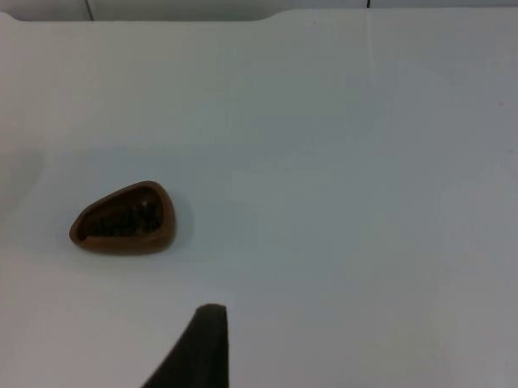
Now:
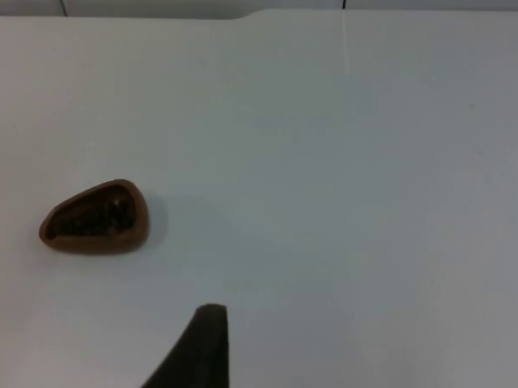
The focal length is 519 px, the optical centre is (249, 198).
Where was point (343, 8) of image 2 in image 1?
[367, 7]
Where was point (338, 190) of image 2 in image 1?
[363, 190]
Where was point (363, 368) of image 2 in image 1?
[391, 369]
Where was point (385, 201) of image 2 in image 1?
[412, 201]
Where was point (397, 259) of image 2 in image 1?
[425, 260]
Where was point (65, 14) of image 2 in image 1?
[91, 18]
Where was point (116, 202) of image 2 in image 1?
[144, 204]
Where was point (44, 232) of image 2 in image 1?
[75, 233]
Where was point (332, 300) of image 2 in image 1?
[359, 301]
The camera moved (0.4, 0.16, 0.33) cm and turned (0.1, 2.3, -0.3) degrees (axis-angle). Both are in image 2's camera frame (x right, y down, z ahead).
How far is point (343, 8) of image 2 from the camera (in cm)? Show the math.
Same point in image 1: (367, 7)
Lens distortion: small
Corrected for the turn = (367, 7) rotated by (-0.1, -2.3, 0.3) degrees = (346, 10)
Shift in x = 346 - 343 = 3 px, too small to triangulate
Depth by eye ≈ 73.0 cm
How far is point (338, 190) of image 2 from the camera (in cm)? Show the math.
Same point in image 1: (363, 190)
Lens distortion: small
Corrected for the turn = (363, 190) rotated by (-0.1, -2.3, 0.3) degrees = (341, 192)
Shift in x = 341 - 338 = 3 px, too small to triangulate
Depth by eye ≈ 51.4 cm
